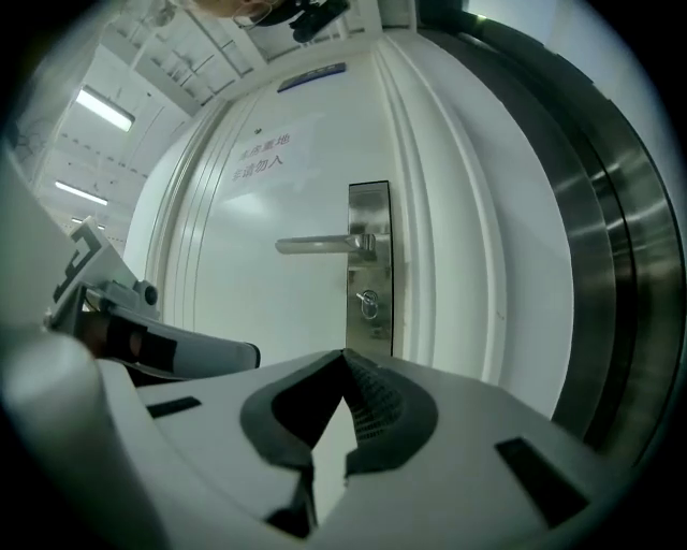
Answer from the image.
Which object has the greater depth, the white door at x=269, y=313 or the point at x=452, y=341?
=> The white door at x=269, y=313 is further.
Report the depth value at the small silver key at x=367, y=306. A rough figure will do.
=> Estimated at 9 in.
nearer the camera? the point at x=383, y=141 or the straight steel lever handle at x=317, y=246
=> The straight steel lever handle at x=317, y=246 is closest.
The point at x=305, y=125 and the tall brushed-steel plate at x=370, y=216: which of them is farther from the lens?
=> It would be the point at x=305, y=125.
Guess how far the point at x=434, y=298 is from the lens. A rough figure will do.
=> Maybe 7 in.
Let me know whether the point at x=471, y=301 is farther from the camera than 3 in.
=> Yes.
